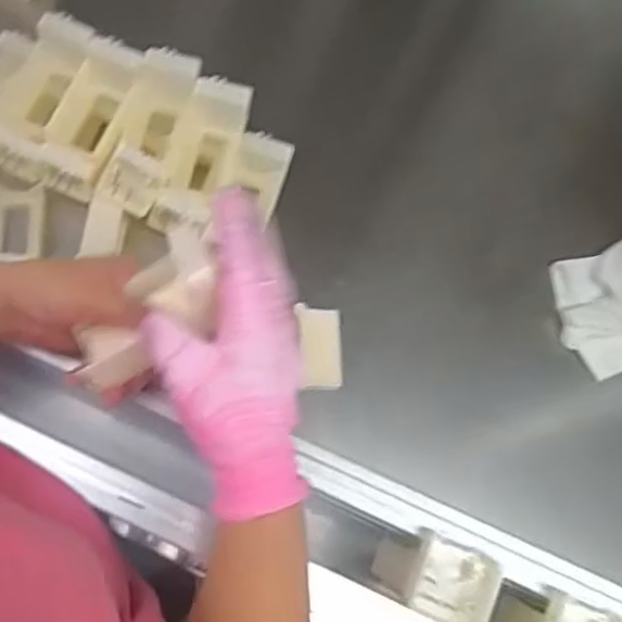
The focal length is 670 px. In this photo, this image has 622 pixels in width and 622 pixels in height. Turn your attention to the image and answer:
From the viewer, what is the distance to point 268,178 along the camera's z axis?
630mm

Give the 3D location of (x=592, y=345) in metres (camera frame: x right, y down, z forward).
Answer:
(0.259, 0.033, 0.699)

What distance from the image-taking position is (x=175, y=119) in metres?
0.610

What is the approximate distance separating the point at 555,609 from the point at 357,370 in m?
0.695

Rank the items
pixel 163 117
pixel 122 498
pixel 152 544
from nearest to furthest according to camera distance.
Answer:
1. pixel 122 498
2. pixel 152 544
3. pixel 163 117

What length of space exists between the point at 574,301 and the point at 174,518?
1.533 feet

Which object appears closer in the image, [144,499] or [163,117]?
[144,499]

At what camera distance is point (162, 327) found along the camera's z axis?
1.191 ft

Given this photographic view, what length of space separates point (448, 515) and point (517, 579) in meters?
0.059

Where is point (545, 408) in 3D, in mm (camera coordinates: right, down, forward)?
(319, 137, 1023)

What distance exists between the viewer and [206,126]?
610 millimetres

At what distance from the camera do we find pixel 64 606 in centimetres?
28.7

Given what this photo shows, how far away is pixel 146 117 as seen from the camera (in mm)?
610

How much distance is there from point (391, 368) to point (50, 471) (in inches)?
30.30

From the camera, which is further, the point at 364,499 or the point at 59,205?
the point at 59,205

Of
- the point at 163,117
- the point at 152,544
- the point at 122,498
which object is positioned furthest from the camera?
the point at 163,117

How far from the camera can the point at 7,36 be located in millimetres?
616

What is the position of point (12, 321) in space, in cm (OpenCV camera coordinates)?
(-18.7, 0.7, 39.1)

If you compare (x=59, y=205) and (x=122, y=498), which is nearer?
(x=122, y=498)

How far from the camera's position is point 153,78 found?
1.906 feet

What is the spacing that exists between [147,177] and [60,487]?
0.270m

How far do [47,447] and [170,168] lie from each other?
26.0cm

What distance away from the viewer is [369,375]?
1155 millimetres
